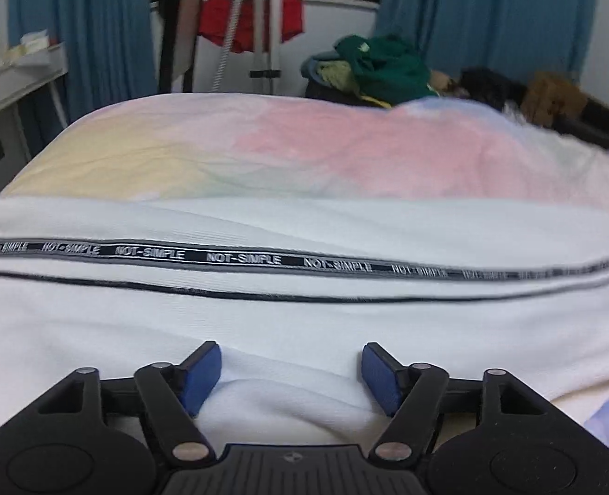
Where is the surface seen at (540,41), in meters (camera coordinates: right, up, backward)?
(1.404, 1.242, -1.419)

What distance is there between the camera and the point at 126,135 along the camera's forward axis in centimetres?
37.2

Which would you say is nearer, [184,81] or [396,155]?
[396,155]

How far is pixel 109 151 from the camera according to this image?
1.140 feet

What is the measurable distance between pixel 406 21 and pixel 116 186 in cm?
167.4

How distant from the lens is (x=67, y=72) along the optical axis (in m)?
1.294

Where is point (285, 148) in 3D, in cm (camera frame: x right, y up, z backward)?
(-2.3, 12.0, -40.8)

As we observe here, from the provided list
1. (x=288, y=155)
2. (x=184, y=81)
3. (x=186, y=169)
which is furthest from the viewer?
(x=184, y=81)

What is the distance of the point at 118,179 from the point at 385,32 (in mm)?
1643

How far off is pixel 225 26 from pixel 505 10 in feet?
4.864

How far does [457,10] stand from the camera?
4.474 feet

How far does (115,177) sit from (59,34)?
66.82 inches

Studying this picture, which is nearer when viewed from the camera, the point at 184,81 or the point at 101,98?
the point at 184,81

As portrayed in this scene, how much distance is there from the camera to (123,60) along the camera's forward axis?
135.0 cm

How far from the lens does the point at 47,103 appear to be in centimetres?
134.8

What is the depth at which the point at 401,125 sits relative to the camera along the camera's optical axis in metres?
0.513

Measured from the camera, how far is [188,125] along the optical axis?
40.2cm

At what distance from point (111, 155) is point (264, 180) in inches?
7.19

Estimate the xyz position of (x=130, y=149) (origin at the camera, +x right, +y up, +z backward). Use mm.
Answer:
(-201, 116, -354)

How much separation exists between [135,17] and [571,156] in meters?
1.773

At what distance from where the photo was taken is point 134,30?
1278 millimetres

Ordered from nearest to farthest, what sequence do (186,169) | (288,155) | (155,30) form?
(186,169)
(288,155)
(155,30)

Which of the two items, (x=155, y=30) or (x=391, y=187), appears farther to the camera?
(x=155, y=30)
